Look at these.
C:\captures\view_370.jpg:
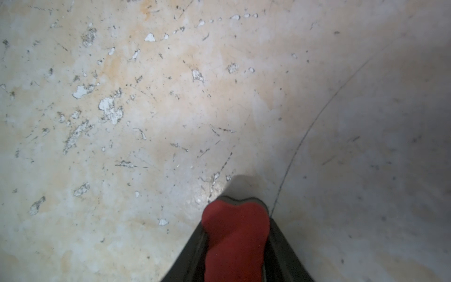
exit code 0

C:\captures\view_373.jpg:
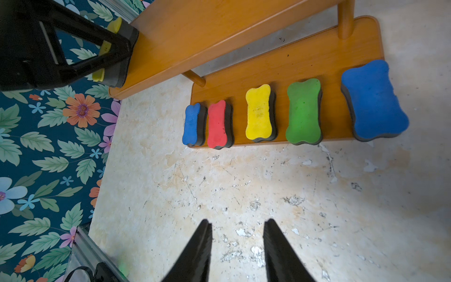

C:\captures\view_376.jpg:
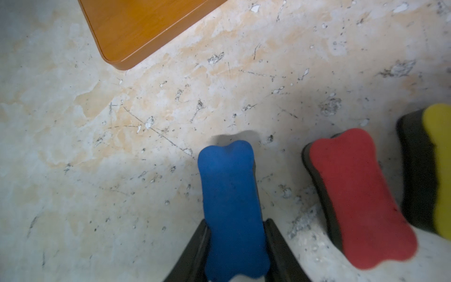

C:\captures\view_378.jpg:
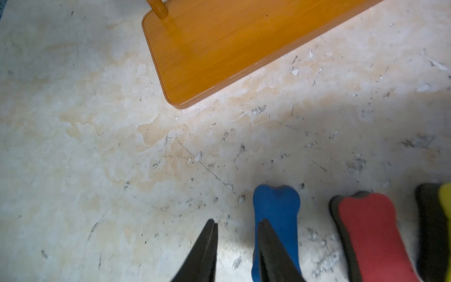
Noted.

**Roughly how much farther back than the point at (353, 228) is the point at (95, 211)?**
6.0 centimeters

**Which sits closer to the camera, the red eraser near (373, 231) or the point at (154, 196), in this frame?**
the red eraser near (373, 231)

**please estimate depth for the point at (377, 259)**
10.7 centimeters

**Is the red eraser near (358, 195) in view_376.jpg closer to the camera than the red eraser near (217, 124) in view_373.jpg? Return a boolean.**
true

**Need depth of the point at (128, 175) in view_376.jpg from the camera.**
13.2 centimeters

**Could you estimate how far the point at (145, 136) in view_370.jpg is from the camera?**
11.0 centimeters

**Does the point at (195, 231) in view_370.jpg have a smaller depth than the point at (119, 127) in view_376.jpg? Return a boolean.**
true

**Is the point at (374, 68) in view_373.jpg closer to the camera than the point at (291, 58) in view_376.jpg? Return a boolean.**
false

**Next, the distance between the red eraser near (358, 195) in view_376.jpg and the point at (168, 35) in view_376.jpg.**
17.7 centimeters

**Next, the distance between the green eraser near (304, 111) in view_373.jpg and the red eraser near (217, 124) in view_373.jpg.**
12.4 centimeters

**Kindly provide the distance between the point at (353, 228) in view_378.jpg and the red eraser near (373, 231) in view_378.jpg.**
1.3 centimeters

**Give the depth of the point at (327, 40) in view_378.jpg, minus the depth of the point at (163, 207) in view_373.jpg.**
-15.5 centimeters

